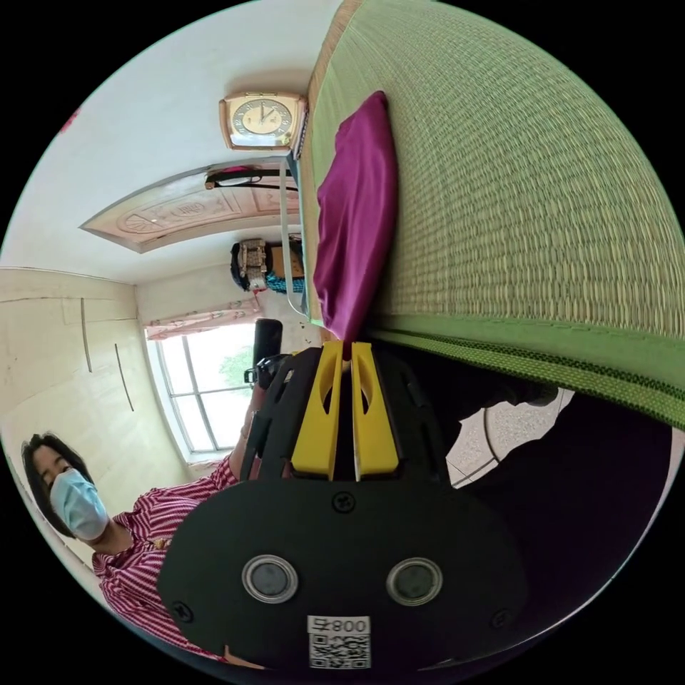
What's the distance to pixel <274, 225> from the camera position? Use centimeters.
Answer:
183.3 cm
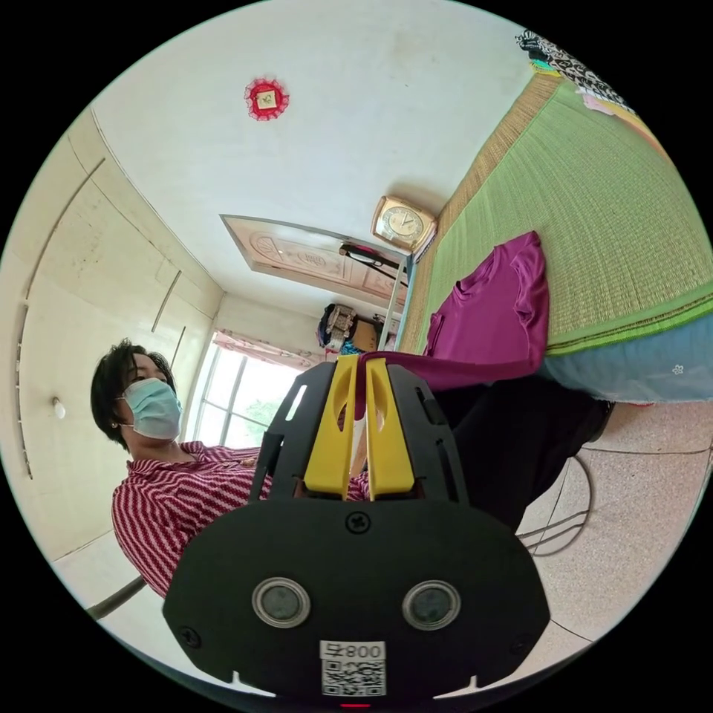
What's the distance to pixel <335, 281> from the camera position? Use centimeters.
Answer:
246.6 cm
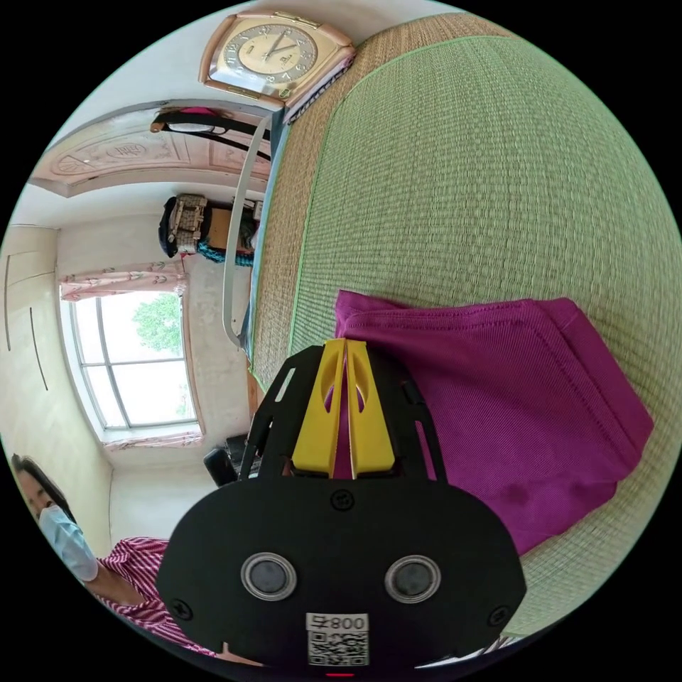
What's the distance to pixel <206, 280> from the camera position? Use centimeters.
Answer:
218.8 cm
